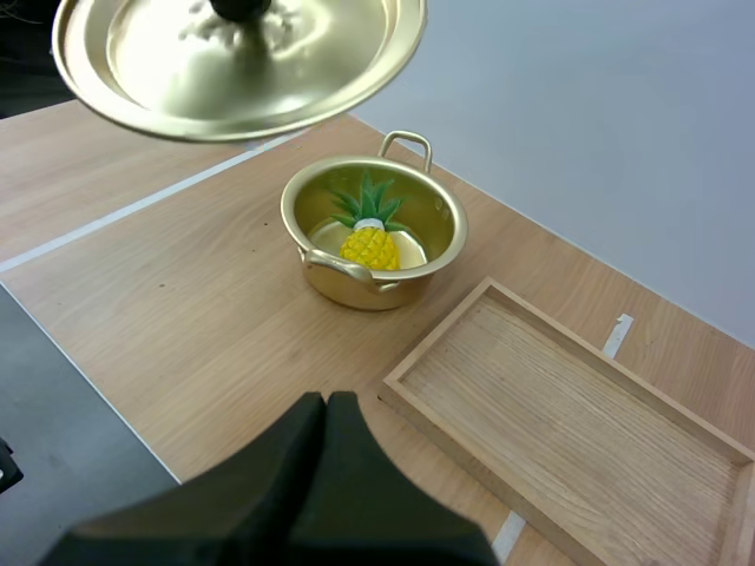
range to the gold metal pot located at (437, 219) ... 44.2 centimeters
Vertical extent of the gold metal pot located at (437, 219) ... 8.7 centimeters
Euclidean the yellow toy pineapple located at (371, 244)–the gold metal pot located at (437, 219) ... 8.3 centimeters
